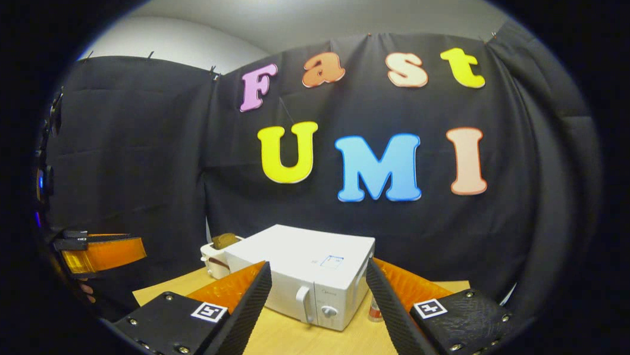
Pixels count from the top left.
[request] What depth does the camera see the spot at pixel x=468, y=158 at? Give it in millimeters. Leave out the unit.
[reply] 534
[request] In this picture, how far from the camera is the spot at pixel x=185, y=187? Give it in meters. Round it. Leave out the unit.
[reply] 1.01
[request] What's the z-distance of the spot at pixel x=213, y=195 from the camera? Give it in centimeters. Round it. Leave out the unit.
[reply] 103
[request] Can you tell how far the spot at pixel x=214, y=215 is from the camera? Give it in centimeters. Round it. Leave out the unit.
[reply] 101
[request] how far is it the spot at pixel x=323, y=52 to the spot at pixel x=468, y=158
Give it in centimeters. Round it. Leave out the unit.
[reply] 91
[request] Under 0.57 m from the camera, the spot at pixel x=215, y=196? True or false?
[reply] false
